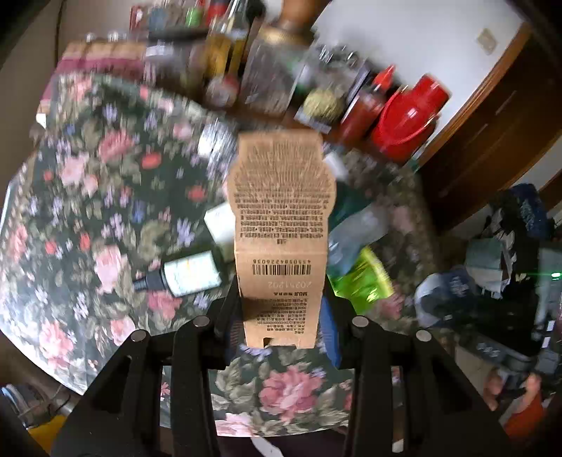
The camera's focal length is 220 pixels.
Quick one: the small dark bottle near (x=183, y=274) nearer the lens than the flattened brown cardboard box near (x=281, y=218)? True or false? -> false
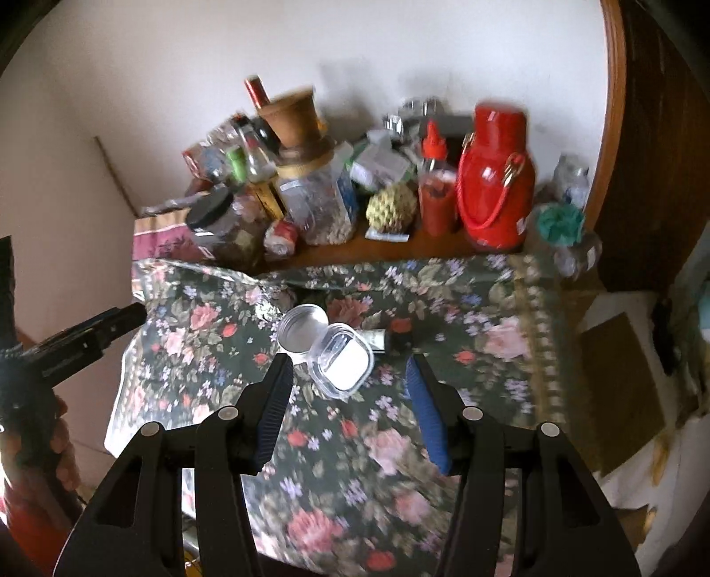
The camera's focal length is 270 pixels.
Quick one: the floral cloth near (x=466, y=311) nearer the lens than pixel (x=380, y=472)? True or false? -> false
